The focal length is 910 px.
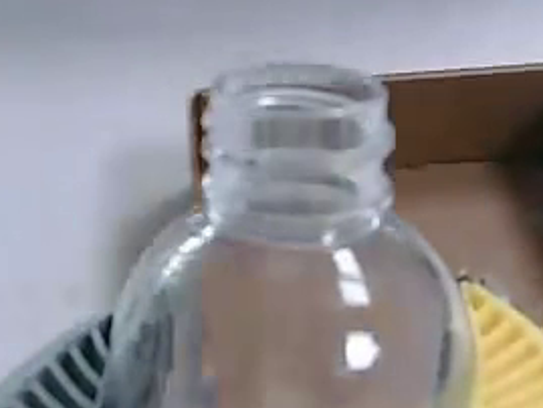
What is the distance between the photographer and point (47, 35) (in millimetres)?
440

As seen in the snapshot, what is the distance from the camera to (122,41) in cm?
43.4

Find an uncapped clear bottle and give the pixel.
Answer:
[287,299]

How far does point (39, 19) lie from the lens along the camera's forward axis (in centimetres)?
44.9

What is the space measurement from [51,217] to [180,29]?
0.411 ft

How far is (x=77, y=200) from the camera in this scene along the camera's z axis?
1.202 feet

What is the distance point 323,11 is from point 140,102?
4.19 inches

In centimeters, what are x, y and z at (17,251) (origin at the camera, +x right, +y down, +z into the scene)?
(-9.7, 1.8, 35.0)

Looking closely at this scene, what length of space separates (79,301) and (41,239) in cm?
3.5

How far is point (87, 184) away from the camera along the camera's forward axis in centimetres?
37.2

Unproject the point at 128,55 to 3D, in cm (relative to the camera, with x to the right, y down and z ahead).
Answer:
(-6.8, -7.0, 42.7)

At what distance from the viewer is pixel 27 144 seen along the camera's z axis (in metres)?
0.388

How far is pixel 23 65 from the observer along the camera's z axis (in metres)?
0.424

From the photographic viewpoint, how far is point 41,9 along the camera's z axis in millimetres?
454
